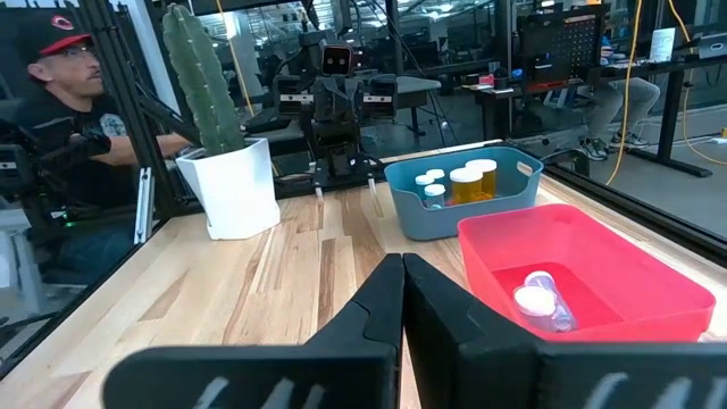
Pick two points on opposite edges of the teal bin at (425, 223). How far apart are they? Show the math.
Real span ≈ 18.8 cm
Edge pixels: (395, 204), (538, 178)
Span in pixels = √((538 - 395)² + (204 - 178)²) = 145 px
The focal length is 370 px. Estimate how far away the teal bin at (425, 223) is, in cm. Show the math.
Depth = focal length × real span / span in pixels = 370 × 18.8 / 145 = 48.0 cm
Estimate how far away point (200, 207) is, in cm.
74.9
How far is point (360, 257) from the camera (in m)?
0.49
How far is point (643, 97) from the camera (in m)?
2.65
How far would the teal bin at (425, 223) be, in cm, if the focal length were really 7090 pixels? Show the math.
Depth = focal length × real span / span in pixels = 7090 × 18.8 / 145 = 919.3 cm
